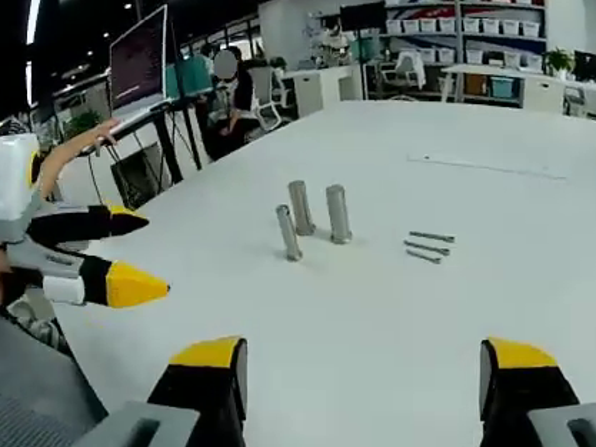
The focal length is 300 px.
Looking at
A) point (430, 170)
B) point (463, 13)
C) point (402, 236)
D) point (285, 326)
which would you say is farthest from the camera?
point (463, 13)

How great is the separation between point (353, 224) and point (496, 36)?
17.004 feet

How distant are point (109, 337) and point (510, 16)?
5.613 m

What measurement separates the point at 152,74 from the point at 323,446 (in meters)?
0.771

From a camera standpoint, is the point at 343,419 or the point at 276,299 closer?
the point at 343,419

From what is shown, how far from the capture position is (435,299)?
23.2cm

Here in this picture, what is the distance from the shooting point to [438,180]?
16.06 inches

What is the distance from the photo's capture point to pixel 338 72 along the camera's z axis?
3.485m

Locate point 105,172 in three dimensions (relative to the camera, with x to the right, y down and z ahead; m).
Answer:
(-1.265, -0.307, 1.656)

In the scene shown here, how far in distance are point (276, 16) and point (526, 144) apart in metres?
6.220

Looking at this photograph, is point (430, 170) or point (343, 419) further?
point (430, 170)

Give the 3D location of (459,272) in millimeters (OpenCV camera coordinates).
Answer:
(147, 47, 250)

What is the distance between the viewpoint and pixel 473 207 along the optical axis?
0.329 metres

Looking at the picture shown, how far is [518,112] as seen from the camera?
67.2 cm

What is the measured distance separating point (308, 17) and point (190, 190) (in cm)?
593.0

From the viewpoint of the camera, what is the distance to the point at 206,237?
0.405 m

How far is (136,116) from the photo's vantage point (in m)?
0.569

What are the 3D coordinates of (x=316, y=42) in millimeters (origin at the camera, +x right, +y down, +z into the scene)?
(240, -3416, 5003)

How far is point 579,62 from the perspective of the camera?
161.4 cm

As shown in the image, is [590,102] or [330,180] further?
[590,102]

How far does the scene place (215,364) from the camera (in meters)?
0.087

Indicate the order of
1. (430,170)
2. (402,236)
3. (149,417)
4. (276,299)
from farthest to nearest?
(430,170)
(402,236)
(276,299)
(149,417)

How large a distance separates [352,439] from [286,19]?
6.553 metres
